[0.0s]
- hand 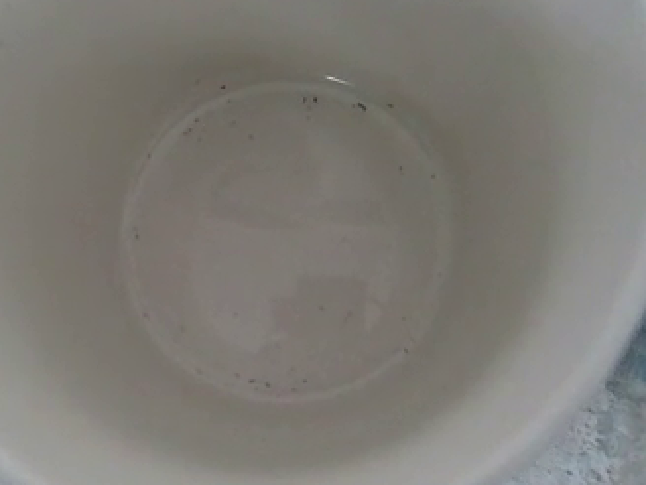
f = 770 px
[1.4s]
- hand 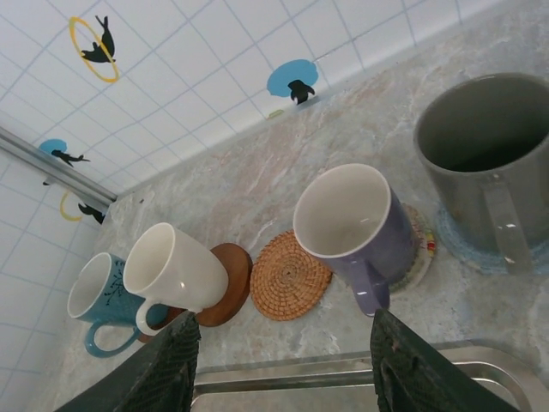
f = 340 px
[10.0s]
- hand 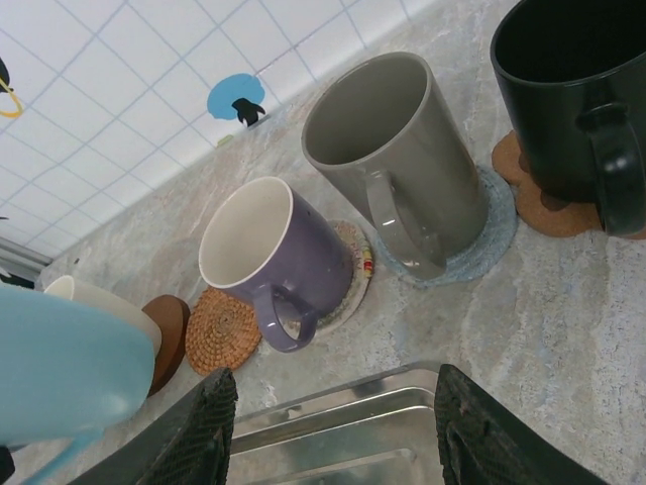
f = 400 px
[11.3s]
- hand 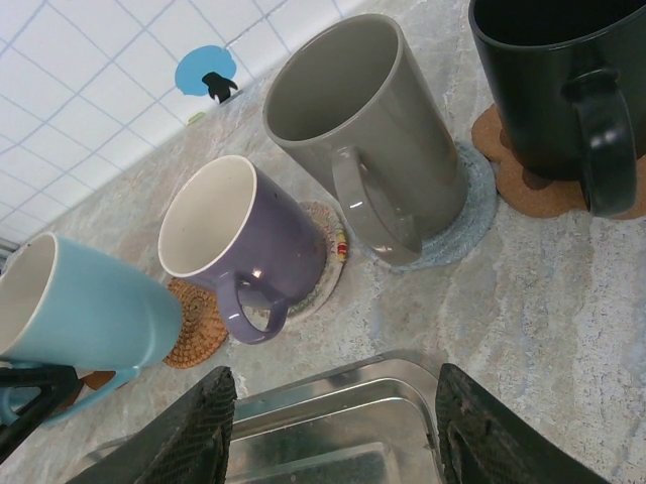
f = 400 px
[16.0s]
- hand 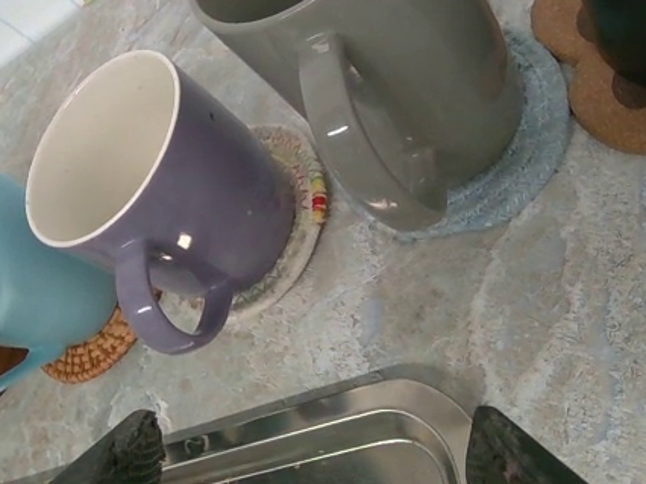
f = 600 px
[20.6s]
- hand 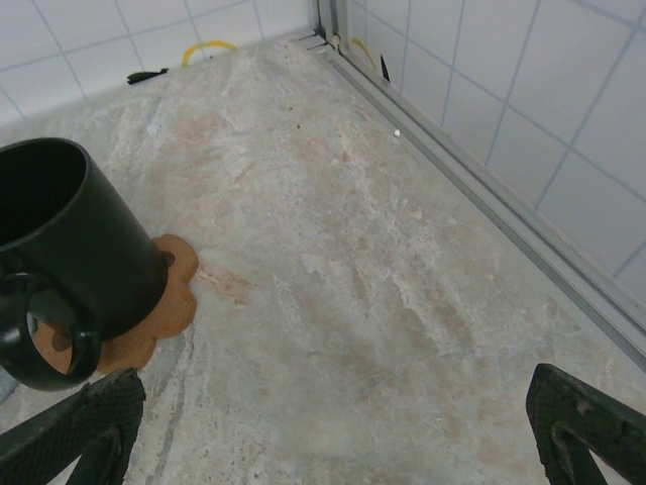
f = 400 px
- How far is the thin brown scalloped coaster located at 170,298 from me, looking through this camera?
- 261 mm from the camera.
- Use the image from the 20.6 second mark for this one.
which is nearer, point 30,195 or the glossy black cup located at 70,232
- The glossy black cup located at 70,232 is nearer.
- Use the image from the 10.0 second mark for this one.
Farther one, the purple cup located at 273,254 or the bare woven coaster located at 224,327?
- The bare woven coaster.
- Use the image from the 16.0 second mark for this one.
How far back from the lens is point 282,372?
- Estimated at 258 mm.
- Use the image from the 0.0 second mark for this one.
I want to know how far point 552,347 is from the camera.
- Roughly 80 mm from the viewpoint.
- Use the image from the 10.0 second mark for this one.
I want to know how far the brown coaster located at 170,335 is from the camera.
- Maybe 401 mm.
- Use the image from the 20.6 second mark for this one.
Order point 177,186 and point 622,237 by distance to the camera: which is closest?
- The closer one is point 622,237.
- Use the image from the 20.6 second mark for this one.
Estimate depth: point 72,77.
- Maybe 448 mm.
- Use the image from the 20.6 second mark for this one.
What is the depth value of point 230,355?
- Estimated at 241 mm.
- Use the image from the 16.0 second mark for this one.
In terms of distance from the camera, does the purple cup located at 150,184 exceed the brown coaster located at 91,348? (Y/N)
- N
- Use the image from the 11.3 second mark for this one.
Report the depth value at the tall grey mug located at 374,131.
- Around 175 mm.
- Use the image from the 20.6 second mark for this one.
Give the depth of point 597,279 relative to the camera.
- Close to 263 mm.
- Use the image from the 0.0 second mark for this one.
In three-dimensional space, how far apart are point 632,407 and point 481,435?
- About 101 mm apart.
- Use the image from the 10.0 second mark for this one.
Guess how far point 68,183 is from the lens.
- It's about 651 mm away.
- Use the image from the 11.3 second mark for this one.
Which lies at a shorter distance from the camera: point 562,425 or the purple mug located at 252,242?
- That's point 562,425.
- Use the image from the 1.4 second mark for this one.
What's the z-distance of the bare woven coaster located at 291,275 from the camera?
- 376 mm.
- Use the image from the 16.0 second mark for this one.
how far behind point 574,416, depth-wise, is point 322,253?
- Point 322,253 sits 75 mm further back.
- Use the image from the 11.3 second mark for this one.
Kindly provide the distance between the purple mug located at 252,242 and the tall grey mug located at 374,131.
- Around 96 mm.
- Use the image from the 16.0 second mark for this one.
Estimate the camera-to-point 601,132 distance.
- Close to 219 mm.
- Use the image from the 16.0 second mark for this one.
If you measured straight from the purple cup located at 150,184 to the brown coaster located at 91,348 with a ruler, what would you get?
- About 156 mm, straight-line.
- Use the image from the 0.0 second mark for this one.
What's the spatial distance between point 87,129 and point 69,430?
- The distance is about 48 mm.
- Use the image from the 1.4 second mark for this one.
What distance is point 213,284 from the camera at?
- About 389 mm.
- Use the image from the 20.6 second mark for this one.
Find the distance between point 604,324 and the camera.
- Point 604,324 sits about 243 mm away.
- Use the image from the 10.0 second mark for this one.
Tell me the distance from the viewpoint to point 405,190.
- Roughly 210 mm.
